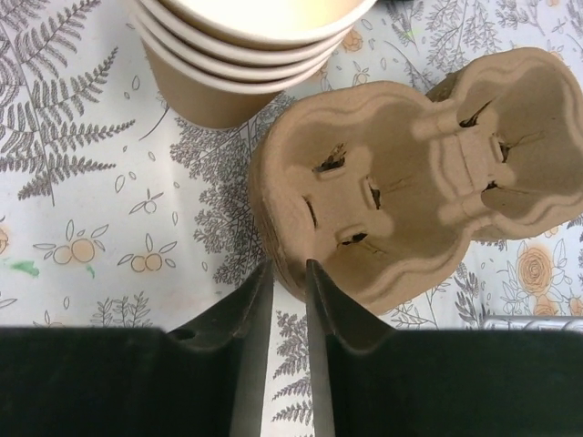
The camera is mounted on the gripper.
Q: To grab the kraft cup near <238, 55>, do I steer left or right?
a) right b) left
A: b) left
